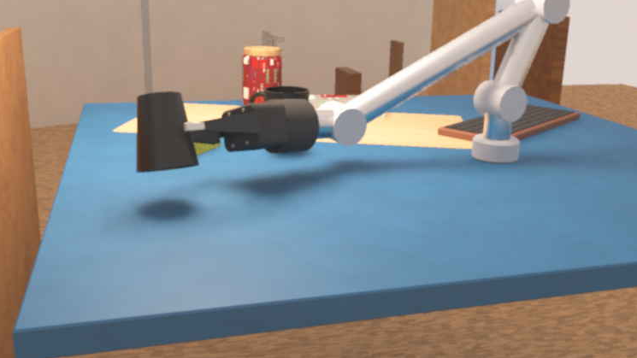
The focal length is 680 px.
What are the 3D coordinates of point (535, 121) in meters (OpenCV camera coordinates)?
(0.422, -0.111, 1.299)

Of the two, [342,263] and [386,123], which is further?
[386,123]

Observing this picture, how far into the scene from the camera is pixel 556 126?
1.33m

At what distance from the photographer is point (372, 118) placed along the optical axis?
1.00m

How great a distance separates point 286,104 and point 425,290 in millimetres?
377

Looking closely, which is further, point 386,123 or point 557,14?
point 386,123

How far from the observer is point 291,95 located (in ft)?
3.86

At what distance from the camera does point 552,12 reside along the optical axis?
102.1 cm

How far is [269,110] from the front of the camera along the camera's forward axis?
0.88m

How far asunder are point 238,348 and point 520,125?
98.6 cm

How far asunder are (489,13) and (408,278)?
236.0 cm

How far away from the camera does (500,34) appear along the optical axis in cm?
101.8

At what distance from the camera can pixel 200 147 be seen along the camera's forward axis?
106.6 centimetres

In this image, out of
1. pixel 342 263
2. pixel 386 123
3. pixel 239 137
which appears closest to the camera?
pixel 342 263

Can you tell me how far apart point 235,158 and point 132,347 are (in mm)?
512

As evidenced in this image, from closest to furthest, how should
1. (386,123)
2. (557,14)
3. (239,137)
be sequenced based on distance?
(239,137), (557,14), (386,123)

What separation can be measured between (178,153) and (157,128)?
3.7 cm

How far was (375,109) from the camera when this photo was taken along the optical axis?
3.270 ft

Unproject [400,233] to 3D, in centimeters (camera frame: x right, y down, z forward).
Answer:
(9.2, 6.2, 75.9)

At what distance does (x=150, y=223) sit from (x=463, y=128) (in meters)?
0.65

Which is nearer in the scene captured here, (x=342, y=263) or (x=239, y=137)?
(x=342, y=263)

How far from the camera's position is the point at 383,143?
1.17m

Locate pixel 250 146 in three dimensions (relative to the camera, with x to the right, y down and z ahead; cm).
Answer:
(-8.7, -4.2, 87.9)
